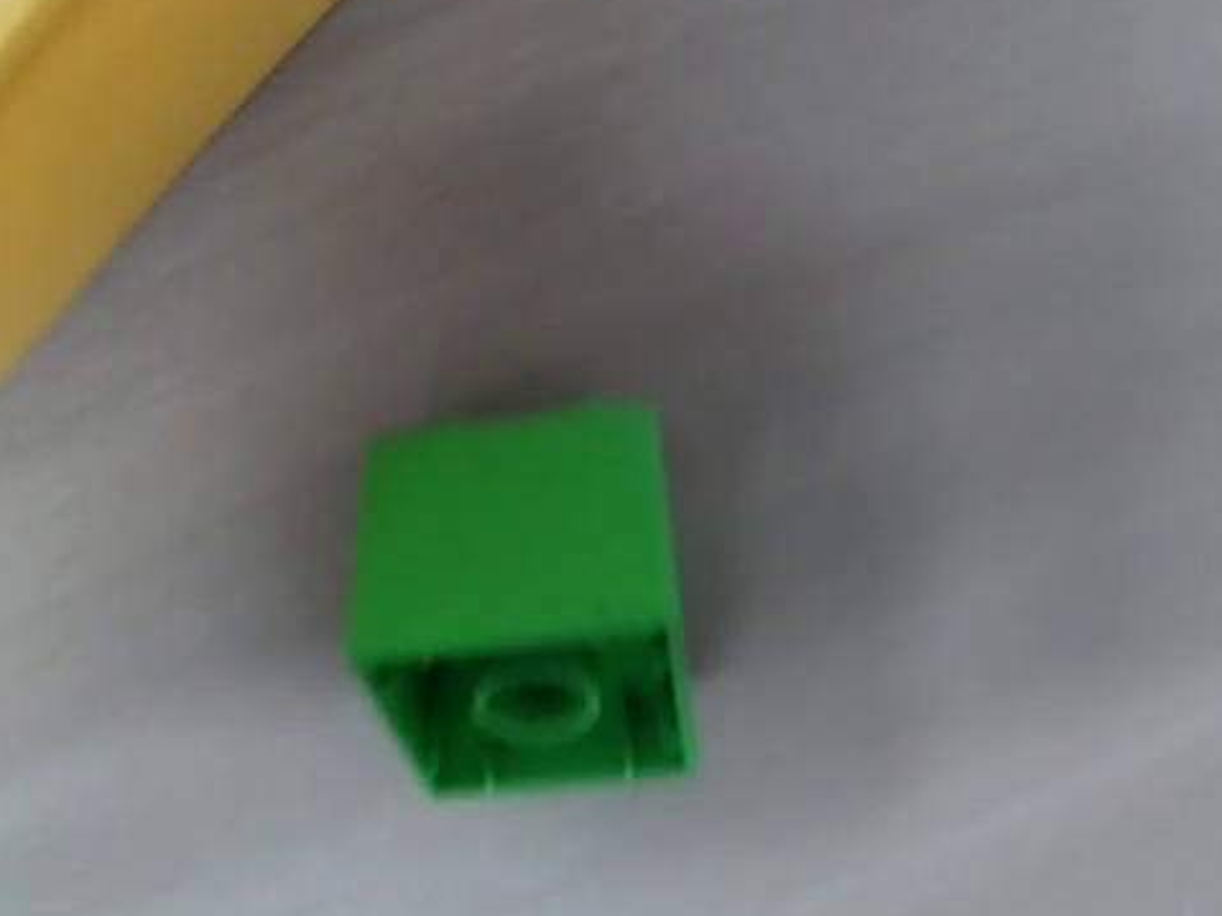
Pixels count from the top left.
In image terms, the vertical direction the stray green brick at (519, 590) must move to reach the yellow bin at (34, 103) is up.
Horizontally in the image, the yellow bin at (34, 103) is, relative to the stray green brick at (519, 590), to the left.
